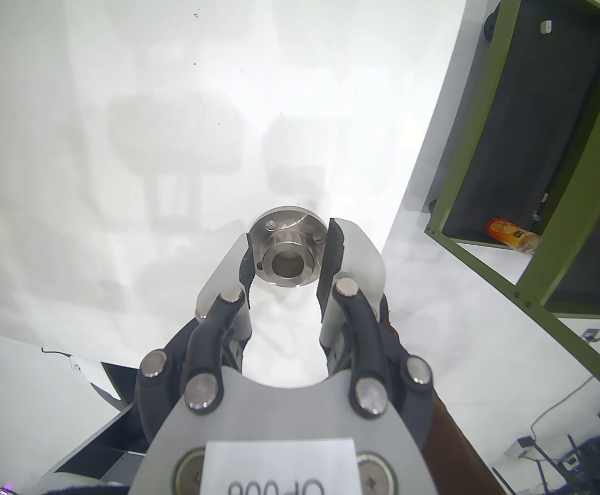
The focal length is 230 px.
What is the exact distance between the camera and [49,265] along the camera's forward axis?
164 mm

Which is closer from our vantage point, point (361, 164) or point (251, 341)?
point (361, 164)

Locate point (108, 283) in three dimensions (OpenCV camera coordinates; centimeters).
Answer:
(-14.1, 3.6, 16.8)

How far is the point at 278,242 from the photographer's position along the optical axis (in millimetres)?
120

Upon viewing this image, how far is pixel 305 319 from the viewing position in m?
0.175

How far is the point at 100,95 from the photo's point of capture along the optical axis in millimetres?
114

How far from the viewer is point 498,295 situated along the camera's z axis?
2.992 feet

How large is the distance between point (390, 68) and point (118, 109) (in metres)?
0.144

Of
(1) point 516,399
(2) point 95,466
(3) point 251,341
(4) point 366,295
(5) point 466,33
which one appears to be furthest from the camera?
(1) point 516,399

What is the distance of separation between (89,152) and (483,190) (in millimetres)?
807

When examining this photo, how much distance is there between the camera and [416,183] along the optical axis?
0.723m

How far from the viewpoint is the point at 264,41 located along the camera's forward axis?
103 mm

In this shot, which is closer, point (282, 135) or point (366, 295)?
point (366, 295)

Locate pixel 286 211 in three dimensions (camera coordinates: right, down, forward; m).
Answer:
(-0.004, -0.015, 0.132)

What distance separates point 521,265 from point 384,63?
1153 mm

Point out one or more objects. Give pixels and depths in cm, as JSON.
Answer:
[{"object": "cart", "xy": [474, 154], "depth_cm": 55.3}, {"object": "metal hub", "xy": [286, 263], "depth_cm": 12.5}]

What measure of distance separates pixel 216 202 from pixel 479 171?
0.719m

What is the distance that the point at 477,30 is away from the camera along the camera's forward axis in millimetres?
537
